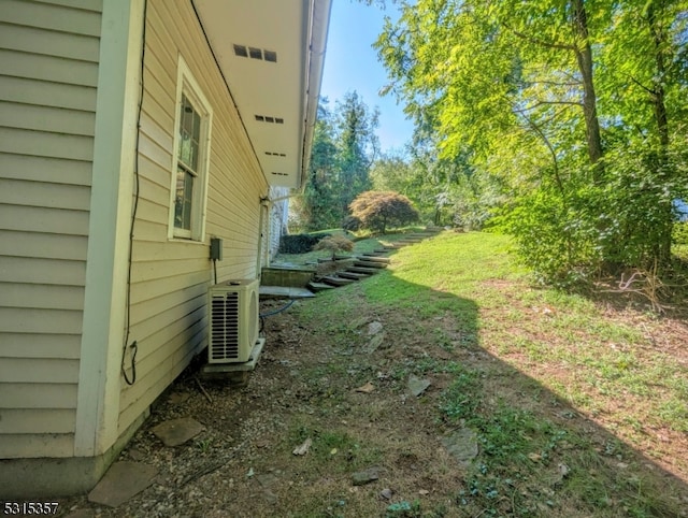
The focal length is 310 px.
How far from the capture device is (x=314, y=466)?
200 centimetres

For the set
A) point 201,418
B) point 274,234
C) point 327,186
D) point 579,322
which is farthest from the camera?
point 327,186

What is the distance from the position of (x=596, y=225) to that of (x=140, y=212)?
17.2 ft

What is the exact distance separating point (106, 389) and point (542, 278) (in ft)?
18.0

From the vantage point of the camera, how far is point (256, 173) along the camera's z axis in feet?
23.6

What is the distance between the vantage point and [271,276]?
8367 mm

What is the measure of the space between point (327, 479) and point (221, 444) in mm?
801

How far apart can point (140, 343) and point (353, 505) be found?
162cm

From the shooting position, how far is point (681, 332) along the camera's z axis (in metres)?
3.51

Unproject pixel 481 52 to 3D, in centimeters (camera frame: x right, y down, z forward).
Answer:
(231, -349, 531)

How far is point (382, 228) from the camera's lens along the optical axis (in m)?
15.3

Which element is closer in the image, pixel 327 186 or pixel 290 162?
pixel 290 162

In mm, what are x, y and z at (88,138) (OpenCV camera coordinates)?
(-1362, -645, 1679)

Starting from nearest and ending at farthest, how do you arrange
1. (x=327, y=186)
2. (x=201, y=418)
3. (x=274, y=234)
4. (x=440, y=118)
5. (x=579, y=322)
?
(x=201, y=418), (x=579, y=322), (x=440, y=118), (x=274, y=234), (x=327, y=186)

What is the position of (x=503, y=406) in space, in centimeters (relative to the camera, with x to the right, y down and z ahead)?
(129, 119, 254)

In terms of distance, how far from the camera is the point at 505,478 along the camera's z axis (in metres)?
1.90

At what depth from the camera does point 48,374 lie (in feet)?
5.41

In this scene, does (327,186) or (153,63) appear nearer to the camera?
(153,63)

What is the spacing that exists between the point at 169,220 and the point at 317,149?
1911 cm

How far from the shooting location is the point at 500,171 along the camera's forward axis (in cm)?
625

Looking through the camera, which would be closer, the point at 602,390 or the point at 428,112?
the point at 602,390

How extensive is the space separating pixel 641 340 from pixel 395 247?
836cm

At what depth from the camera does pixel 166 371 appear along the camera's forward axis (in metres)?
2.52
